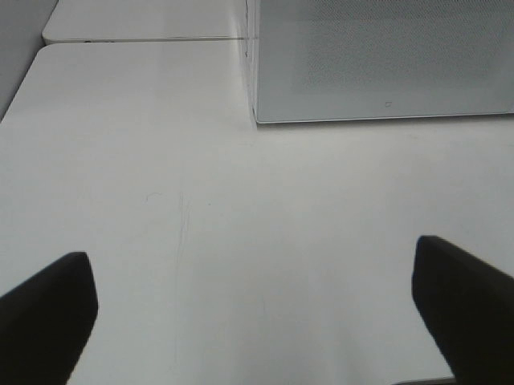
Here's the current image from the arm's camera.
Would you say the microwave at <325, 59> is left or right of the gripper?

Easy: right.

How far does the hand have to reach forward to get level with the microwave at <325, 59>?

Estimated 0.389 m.

